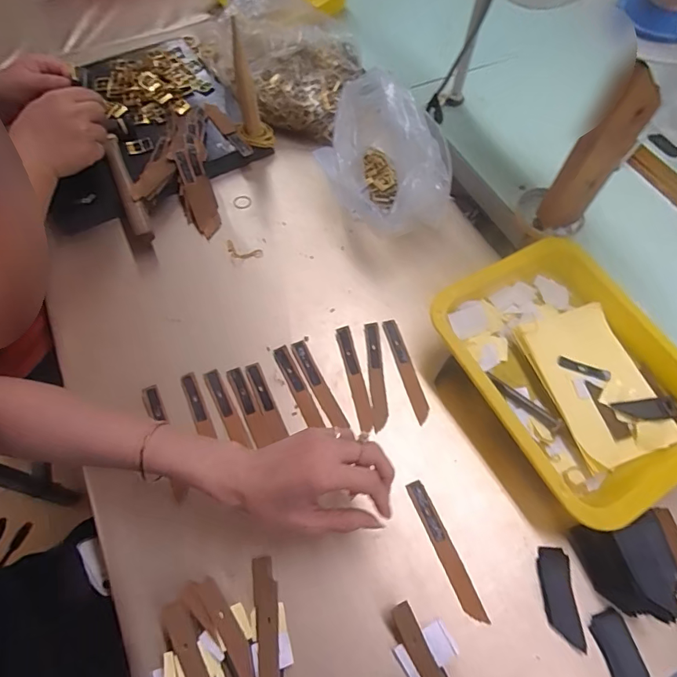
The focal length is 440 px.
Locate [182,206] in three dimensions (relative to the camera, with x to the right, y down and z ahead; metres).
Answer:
(-0.206, -0.175, 0.587)

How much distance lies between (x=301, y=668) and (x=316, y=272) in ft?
1.30

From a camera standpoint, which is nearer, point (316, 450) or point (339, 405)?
point (316, 450)

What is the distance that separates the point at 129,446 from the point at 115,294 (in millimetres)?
246

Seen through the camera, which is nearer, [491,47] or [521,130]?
[491,47]

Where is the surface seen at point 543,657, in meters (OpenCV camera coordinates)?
(0.169, 0.263, 0.367)

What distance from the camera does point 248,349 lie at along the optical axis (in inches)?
19.35

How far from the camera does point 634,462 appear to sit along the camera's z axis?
0.42 meters

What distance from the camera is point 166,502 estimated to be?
1.370ft

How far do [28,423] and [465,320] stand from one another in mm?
403

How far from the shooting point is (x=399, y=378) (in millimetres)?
482

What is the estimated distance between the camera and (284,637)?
0.37 m

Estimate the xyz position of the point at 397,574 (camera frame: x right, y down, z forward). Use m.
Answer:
(0.053, 0.209, 0.395)

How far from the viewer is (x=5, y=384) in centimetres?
35.6

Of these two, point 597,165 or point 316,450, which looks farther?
point 597,165

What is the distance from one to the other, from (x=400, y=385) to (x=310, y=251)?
0.683ft

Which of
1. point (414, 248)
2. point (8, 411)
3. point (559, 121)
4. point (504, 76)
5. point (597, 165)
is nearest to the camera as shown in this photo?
point (8, 411)

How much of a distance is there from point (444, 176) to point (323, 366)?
272mm

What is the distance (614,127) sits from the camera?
1.363 ft

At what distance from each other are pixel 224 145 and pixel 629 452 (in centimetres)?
60.6

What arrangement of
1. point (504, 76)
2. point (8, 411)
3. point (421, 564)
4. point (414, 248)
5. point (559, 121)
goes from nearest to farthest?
point (8, 411) < point (421, 564) < point (414, 248) < point (504, 76) < point (559, 121)

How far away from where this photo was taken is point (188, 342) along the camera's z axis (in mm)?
494

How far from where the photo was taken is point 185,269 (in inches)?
21.53
